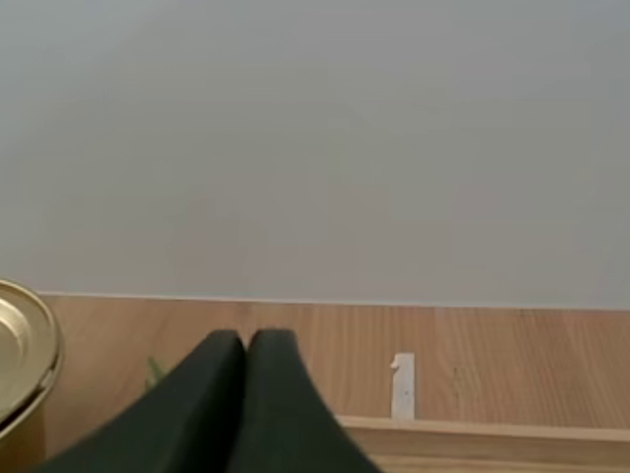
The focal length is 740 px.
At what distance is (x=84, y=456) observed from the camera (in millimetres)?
74

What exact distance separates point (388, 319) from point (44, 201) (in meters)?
0.248

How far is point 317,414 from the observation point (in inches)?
3.53

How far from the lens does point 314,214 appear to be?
493mm

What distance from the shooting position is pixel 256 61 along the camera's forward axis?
0.451m

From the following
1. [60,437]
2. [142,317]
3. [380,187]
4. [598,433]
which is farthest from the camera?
[142,317]

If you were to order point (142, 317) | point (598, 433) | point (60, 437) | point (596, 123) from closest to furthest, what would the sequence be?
point (598, 433), point (60, 437), point (596, 123), point (142, 317)

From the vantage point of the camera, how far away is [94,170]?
1.639 ft

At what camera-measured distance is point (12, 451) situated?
320 mm

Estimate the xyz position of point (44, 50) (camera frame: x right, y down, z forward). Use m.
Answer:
(-0.172, -0.119, 0.465)

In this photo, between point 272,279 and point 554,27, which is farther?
point 272,279

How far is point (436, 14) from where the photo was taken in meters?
0.424

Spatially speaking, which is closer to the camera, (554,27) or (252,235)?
(554,27)

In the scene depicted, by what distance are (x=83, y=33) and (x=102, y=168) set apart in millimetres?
92

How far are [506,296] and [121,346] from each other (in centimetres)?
25.3

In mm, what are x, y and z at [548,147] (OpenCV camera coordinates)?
(145, -55, 452)

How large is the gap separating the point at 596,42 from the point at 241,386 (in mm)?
385

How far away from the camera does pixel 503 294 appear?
1.637 ft

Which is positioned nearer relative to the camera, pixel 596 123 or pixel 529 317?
pixel 596 123

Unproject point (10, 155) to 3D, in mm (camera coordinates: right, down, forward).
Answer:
(-206, -56, 503)

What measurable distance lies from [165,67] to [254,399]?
1.305ft

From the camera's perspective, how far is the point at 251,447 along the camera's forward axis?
0.258 feet

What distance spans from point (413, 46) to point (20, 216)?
0.972 ft
